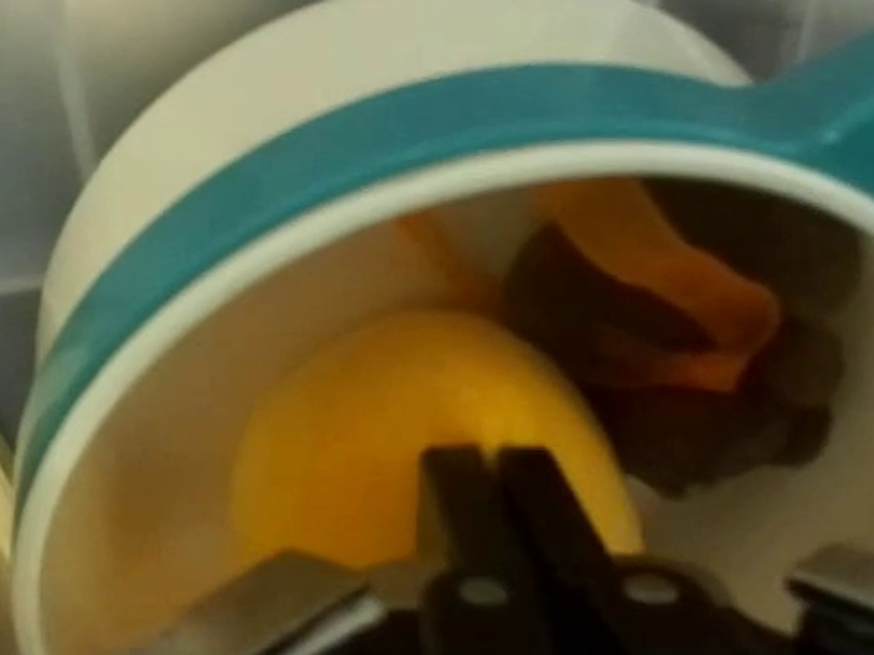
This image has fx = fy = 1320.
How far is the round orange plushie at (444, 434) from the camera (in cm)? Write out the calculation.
Real size ~ 5.1 cm
Edges: (237, 449), (599, 424)
Size in pixels = sqrt((599 - 237)**2 + (449 - 424)**2) = 363 px
Distance = focal length * real size / size in pixels = 1320 * 5.1 / 363 = 18.5 cm
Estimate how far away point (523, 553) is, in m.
0.14
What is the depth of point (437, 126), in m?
0.14
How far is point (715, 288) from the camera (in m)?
0.17
